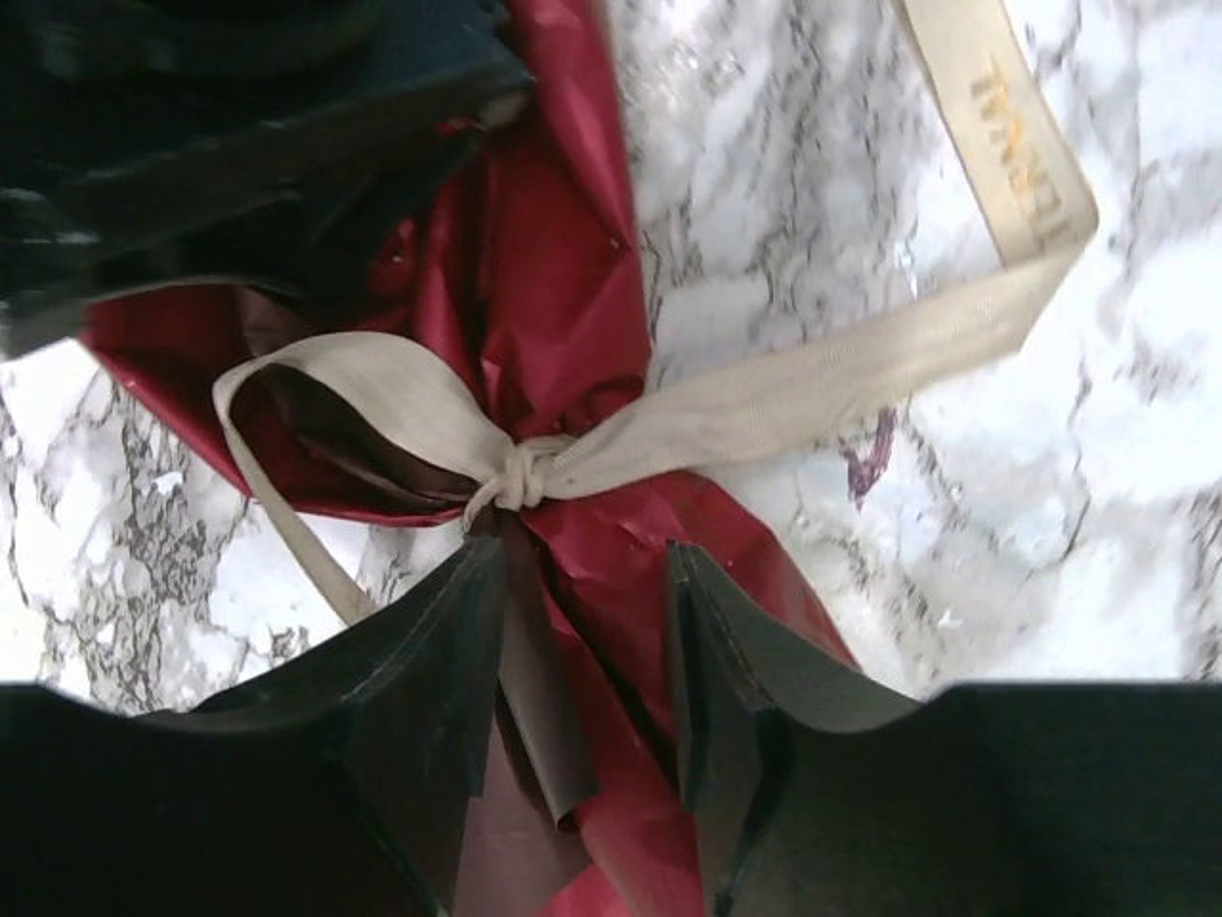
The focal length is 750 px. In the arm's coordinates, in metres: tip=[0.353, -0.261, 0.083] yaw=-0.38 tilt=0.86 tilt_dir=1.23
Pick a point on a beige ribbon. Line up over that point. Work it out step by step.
Beige ribbon: pixel (766, 405)
Spot straight below the gripper: (588, 555)
Gap right in the picture ≈ 0.042 m
Gap up in the picture ≈ 0.033 m
Picture right, in the arm's axes = (cos(yaw), sin(yaw)) = (cos(-0.38), sin(-0.38)) = (0.929, -0.371)
Picture up, in the arm's axes = (-sin(yaw), cos(yaw)) = (0.371, 0.929)
Move = gap right × picture right + gap up × picture up = 0.042 × (0.929, -0.371) + 0.033 × (0.371, 0.929) = (0.051, 0.015) m
Goal = tip + move = (0.353, -0.261) + (0.051, 0.015) = (0.404, -0.246) m
Length of the move = √(0.051² + 0.015²) = 0.053 m
Already lined up (within 0.02 m)? 0.053 ≥ 0.02, so no
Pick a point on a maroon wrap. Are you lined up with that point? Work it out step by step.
Maroon wrap: pixel (516, 281)
Spot straight below the gripper: (588, 555)
Gap right in the picture ≈ -0.016 m
Gap up in the picture ≈ 0.059 m
Picture right, in the arm's axes = (cos(yaw), sin(yaw)) = (cos(-0.38), sin(-0.38)) = (0.929, -0.371)
Picture up, in the arm's axes = (-sin(yaw), cos(yaw)) = (0.371, 0.929)
Move = gap right × picture right + gap up × picture up = -0.016 × (0.929, -0.371) + 0.059 × (0.371, 0.929) = (0.007, 0.061) m
Goal = tip + move = (0.353, -0.261) + (0.007, 0.061) = (0.360, -0.200) m
Length of the move = √(0.007² + 0.061²) = 0.061 m
Lined up (within 0.02 m)? 0.061 ≥ 0.02, so no
